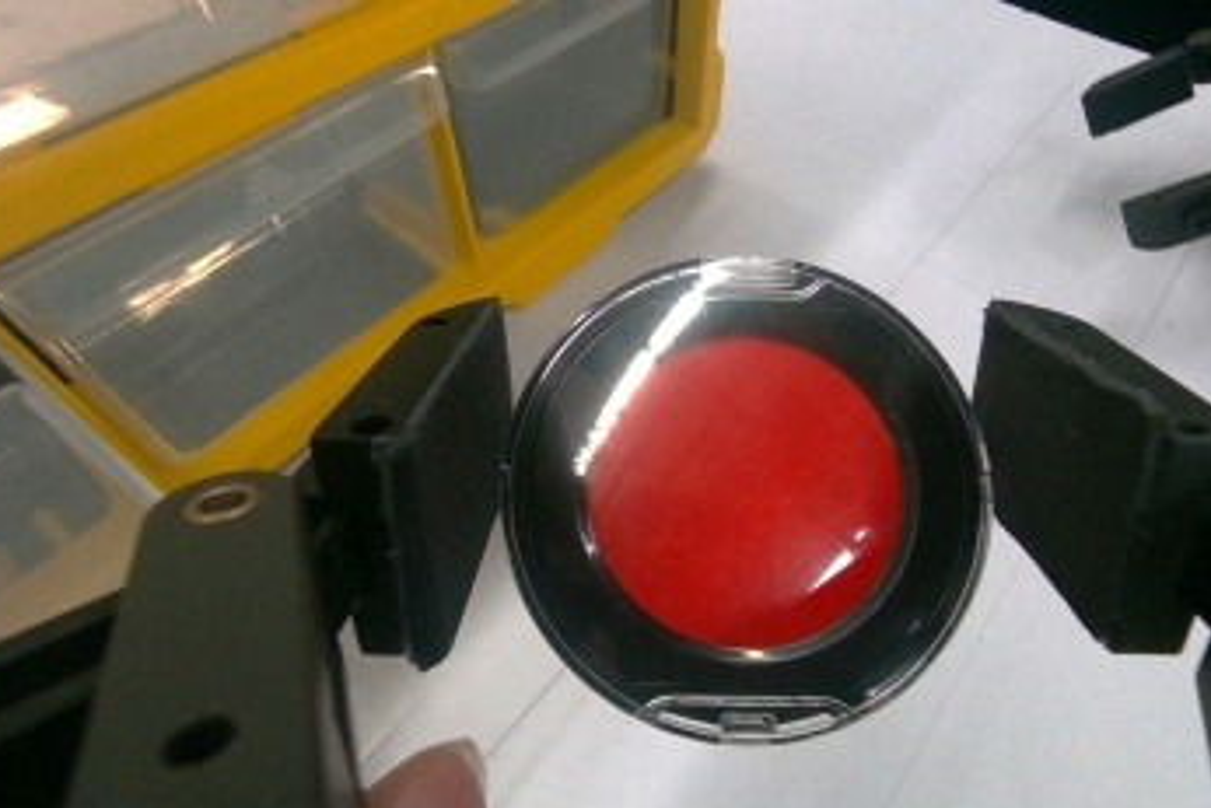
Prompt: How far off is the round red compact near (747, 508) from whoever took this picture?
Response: 8.9 centimetres.

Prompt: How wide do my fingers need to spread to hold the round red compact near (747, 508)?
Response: 5.6 centimetres.

